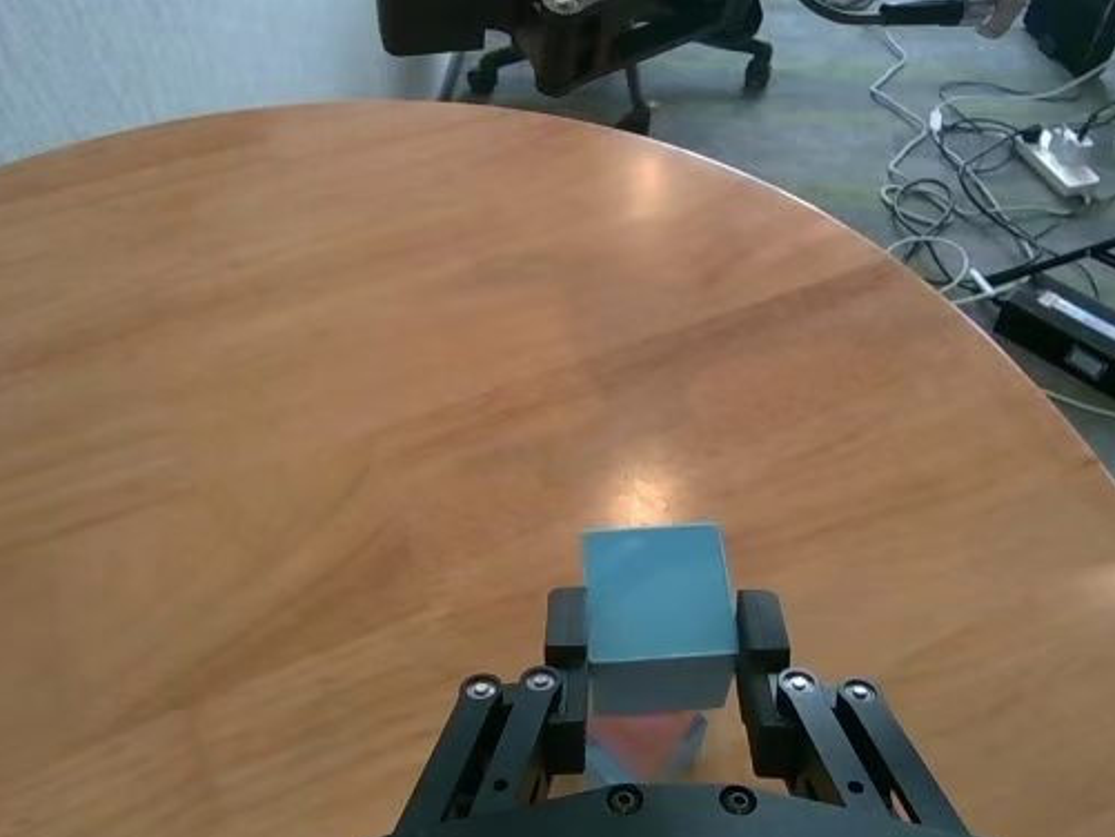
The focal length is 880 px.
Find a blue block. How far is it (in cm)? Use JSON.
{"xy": [659, 591], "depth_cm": 17.8}
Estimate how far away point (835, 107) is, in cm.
178.4
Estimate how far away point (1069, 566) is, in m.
0.286
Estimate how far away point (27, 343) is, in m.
0.340
